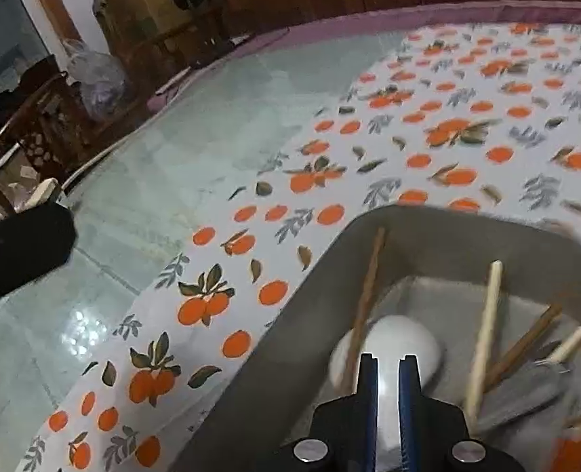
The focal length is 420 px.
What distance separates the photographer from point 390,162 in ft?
1.073

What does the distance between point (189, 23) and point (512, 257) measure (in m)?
1.854

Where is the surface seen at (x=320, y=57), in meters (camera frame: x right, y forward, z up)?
(0.037, 0.636, 0.288)

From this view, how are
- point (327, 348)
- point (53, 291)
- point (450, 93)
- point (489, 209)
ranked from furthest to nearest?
point (53, 291) > point (450, 93) > point (489, 209) > point (327, 348)

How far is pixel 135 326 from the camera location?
32.2 centimetres

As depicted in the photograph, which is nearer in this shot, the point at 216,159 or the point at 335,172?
the point at 335,172

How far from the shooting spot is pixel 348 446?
80mm

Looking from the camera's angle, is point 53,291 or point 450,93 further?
point 53,291

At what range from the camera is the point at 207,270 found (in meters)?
0.328

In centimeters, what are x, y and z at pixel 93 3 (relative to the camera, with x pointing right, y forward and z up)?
(-108.9, 175.0, 118.4)

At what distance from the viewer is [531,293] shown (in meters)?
0.175

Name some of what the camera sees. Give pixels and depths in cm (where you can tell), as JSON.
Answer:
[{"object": "pale chopstick", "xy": [485, 335]}, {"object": "white spoon", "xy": [394, 345]}, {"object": "steel tray", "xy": [564, 260], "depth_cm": 14.5}, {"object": "orange-print tablecloth", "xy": [523, 128], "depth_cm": 29.0}]

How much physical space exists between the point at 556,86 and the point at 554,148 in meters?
0.111

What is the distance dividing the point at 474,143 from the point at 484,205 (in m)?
0.079

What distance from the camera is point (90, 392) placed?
0.952ft

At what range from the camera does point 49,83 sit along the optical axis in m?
1.051

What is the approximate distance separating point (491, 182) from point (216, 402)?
0.724 feet

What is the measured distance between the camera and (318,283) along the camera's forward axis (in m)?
0.194
